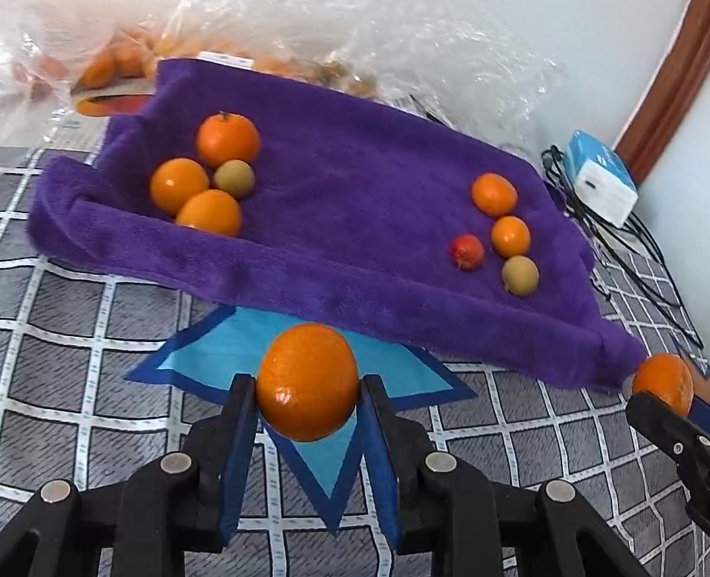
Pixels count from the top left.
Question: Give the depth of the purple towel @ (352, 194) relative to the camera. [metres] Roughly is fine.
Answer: Depth: 0.28 metres.

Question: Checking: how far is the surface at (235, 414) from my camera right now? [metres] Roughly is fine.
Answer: That's 0.09 metres.

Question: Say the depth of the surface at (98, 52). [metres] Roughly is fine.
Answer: I'd estimate 0.24 metres.

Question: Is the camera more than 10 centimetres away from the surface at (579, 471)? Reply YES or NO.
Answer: YES.

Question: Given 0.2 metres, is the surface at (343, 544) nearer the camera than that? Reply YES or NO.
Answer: YES.

